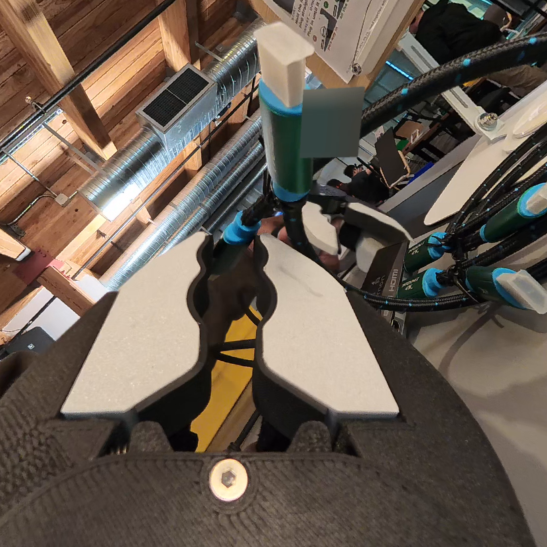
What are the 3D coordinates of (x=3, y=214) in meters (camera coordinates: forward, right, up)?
(2.688, -2.549, 0.552)

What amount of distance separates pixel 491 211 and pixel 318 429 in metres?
0.152

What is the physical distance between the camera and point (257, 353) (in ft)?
0.252

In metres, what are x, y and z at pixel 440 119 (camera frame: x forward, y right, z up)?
(3.815, 1.839, 1.757)

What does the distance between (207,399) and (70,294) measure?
3414 mm

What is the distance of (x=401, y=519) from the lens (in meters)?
0.050

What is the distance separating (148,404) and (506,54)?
11.5 centimetres

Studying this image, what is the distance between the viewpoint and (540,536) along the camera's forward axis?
10.0 centimetres

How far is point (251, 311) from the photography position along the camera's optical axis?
424 millimetres

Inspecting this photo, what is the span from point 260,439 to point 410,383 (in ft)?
0.826

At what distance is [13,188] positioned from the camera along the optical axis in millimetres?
2607

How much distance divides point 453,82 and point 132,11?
11.270 feet

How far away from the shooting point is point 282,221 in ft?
1.189

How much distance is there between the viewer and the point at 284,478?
5.2 centimetres

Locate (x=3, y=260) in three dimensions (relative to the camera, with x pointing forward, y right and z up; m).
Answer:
(2.800, -2.631, 0.123)

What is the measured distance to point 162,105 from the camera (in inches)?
101.01

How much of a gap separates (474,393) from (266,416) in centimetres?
11.4

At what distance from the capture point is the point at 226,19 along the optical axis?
11.925 feet
